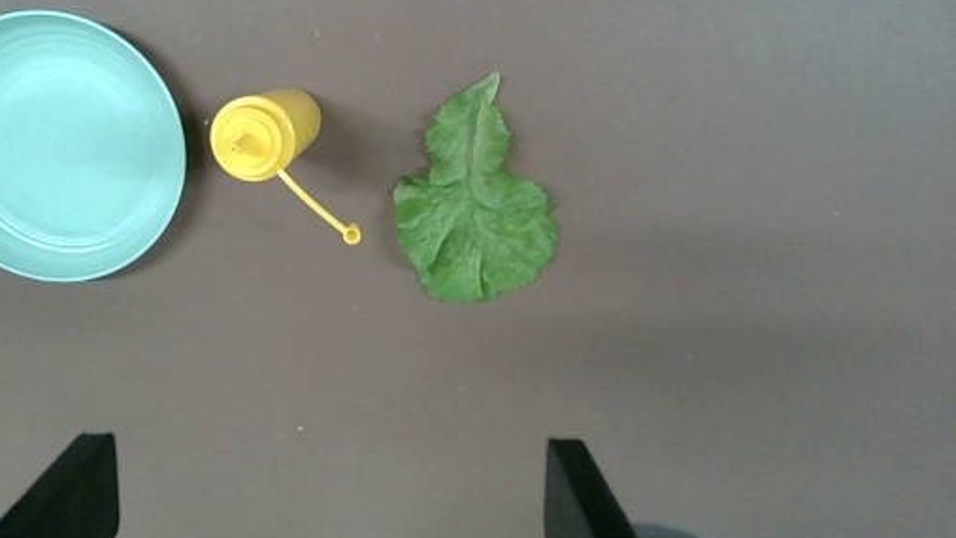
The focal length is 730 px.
**Question:** Of the left or right border of the picture, which does the yellow squeeze bottle at pixel (263, 129) sit away from?
**Answer:** Right

**Question:** Gripper yanks the green lettuce leaf sideways, camera view: which way does it go, right or left?
**Answer:** Left

**Question:** To touch the yellow squeeze bottle at pixel (263, 129) and then the green lettuce leaf, should the gripper travel to the right or left?
**Answer:** Right

